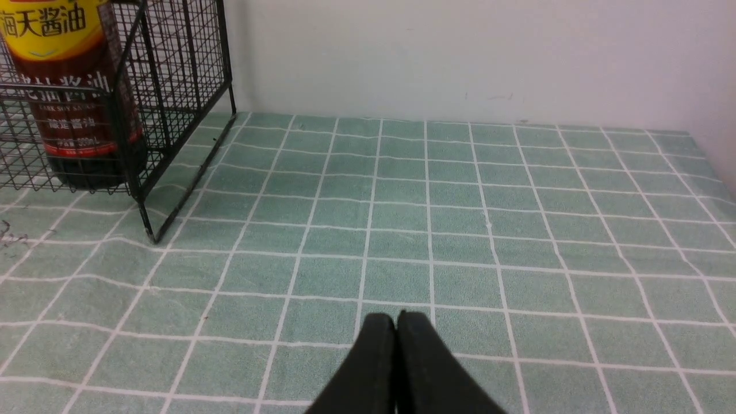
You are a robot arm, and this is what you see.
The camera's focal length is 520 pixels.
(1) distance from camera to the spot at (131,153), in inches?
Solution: 14.1
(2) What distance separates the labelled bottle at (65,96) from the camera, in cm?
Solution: 34.3
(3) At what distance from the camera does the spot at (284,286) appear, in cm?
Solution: 34.9
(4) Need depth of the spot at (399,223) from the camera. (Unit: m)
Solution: 0.412
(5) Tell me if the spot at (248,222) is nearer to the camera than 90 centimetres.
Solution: Yes
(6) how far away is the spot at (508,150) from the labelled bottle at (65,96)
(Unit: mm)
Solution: 378
